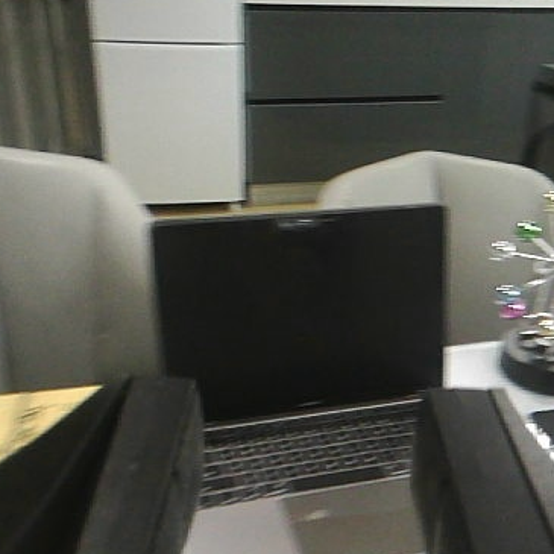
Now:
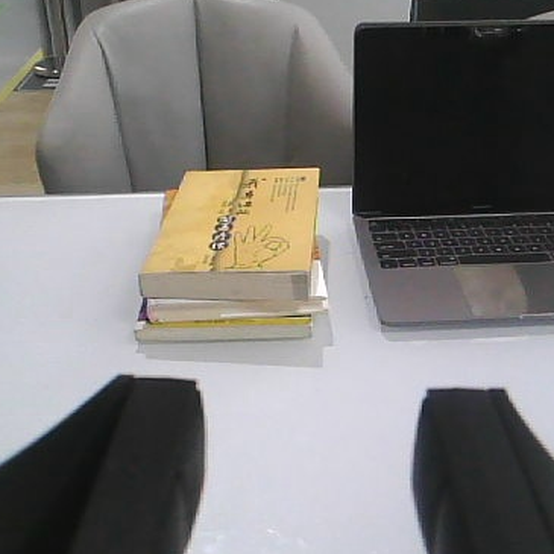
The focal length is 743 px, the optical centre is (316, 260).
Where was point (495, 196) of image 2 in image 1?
[323, 391]
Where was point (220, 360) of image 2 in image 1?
out of view
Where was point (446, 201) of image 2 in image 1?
[271, 401]
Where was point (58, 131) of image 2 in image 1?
out of view
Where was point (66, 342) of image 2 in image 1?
out of view
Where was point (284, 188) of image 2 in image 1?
hidden
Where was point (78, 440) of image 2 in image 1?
on the gripper
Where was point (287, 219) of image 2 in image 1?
hidden
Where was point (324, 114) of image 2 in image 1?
[135, 285]
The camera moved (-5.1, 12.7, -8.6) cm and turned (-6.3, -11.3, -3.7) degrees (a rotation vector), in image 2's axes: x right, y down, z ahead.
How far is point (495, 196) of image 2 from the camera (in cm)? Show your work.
In image 1: (323, 391)
Lens distortion: small
With the camera's turn undone = (323, 391) rotated by (6.3, 11.3, 3.7) degrees = (465, 315)
Disparity in y = 315 - 196 = 119 px
Pixels from centre = 315 - 260 = 55 px
Depth = (focal length * move down - pixels from centre * move ahead) / disparity = (743 * 12.7 - 55 * (-8.6)) / 119 = (9436.1 - (-473)) / 119 = 9909.1 / 119 = 83.3 cm
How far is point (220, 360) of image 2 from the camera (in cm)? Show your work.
In image 1: out of view, so can't triangulate
Estimated depth ≈ 62.8 cm
